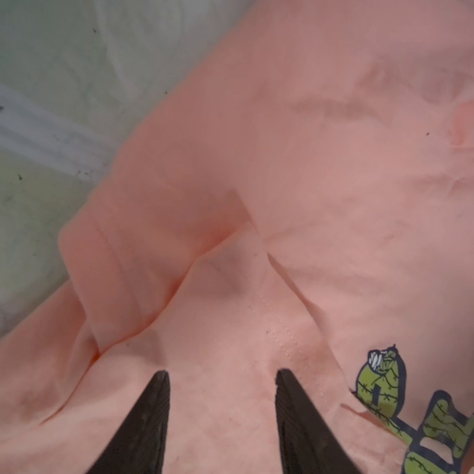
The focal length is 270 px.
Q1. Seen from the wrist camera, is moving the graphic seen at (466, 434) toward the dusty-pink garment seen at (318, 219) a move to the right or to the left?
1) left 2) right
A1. 1)

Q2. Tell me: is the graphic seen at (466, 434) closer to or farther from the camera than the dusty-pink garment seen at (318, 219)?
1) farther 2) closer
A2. 1)

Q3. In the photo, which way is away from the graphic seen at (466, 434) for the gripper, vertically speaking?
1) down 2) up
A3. 2)

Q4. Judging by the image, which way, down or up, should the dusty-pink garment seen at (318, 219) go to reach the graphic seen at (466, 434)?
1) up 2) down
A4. 2)

